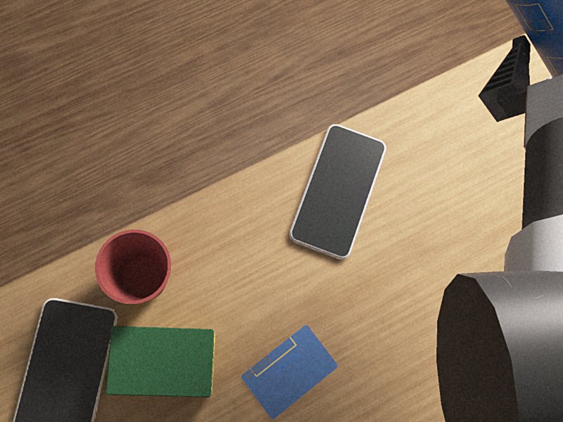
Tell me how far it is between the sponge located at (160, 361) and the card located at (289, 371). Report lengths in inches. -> 5.2
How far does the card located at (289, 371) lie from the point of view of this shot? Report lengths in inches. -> 27.2
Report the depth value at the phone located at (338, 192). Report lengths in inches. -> 28.8
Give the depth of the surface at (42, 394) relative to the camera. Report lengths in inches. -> 26.1
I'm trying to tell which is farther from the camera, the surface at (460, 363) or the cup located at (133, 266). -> cup located at (133, 266)
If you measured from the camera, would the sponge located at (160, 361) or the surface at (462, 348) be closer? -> surface at (462, 348)
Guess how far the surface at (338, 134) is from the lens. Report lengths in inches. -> 29.4
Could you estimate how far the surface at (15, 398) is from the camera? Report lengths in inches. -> 26.3
